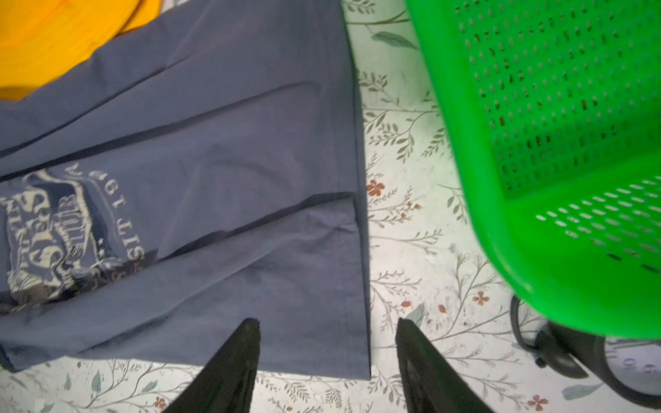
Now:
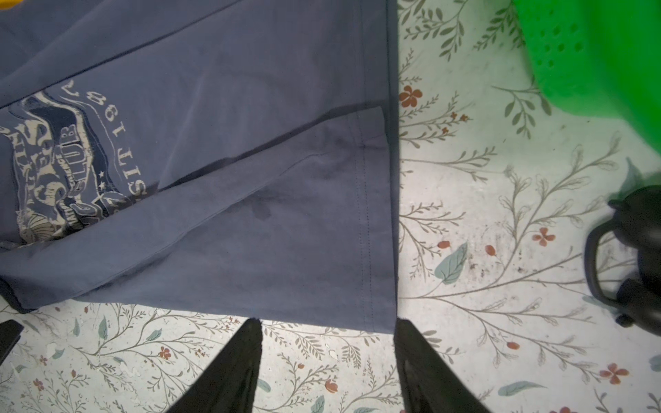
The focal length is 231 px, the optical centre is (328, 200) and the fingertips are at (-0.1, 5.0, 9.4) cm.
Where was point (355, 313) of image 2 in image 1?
[335, 365]
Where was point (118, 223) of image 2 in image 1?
[120, 290]
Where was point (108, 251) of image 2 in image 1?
[108, 316]
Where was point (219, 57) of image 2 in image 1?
[215, 149]
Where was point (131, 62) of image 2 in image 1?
[133, 148]
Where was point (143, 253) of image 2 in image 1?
[143, 317]
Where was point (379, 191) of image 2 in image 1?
[352, 264]
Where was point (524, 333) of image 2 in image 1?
[471, 374]
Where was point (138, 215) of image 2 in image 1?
[140, 283]
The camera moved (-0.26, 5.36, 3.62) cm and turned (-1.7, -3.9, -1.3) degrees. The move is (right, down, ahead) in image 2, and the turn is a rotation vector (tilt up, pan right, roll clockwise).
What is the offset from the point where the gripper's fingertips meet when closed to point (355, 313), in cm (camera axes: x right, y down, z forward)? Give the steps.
Same point in image 1: (335, 365)
Lens distortion: small, but non-square pixels can throw off triangulation
Estimated depth: about 19.6 cm
Right of the camera: about 2.3 cm
Down from the camera: about 9.0 cm
Offset = (right, down, depth) - fingertips = (2.3, 9.0, 19.6) - (-0.1, 5.0, 9.4) = (2.4, 4.0, 10.2) cm
Between the fingers? no
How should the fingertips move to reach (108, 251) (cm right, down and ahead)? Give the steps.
Same point in image 1: (108, 316)
Lens distortion: small, but non-square pixels can throw off triangulation
Estimated depth: about 22.0 cm
Right of the camera: about -21.0 cm
Down from the camera: about 4.6 cm
Offset = (right, down, depth) - fingertips = (-21.0, 4.6, 22.0) - (-0.1, 5.0, 9.4) = (-20.9, -0.4, 12.6) cm
Between the fingers? no
